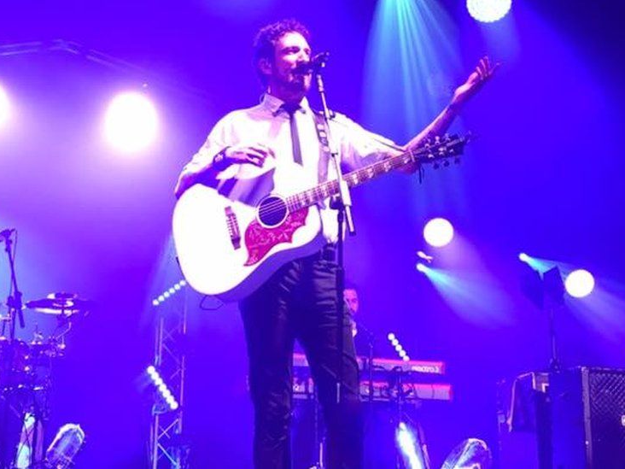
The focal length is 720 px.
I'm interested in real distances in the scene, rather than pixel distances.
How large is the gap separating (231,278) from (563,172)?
8072 mm

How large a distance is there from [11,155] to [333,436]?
10.6 metres

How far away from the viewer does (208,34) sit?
31.1 ft

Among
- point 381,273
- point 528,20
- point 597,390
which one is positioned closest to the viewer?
point 597,390

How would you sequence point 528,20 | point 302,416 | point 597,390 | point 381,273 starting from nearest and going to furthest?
1. point 597,390
2. point 302,416
3. point 528,20
4. point 381,273

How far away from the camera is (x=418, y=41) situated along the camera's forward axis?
31.2ft

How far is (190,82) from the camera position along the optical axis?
35.8ft

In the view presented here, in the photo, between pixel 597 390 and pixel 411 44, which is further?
pixel 411 44

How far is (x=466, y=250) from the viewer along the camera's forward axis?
11.3 meters

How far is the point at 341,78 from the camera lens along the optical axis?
10304 millimetres

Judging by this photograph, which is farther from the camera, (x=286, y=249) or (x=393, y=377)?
(x=393, y=377)

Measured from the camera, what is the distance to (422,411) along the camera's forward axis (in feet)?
32.9

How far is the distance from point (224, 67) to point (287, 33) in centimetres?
661

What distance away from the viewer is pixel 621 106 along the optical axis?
9496 mm

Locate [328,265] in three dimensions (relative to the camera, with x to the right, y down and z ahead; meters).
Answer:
(0.08, 0.15, 3.52)

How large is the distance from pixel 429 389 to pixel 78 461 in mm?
4764

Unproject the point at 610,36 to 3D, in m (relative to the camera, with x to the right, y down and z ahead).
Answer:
(3.72, -2.47, 8.89)

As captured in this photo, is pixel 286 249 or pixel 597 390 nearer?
pixel 286 249

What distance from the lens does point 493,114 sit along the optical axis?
10132mm

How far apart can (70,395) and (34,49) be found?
192 inches

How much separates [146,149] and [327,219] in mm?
9056

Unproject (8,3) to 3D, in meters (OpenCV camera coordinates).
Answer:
(-3.75, -2.85, 9.08)

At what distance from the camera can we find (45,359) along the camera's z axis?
8534mm
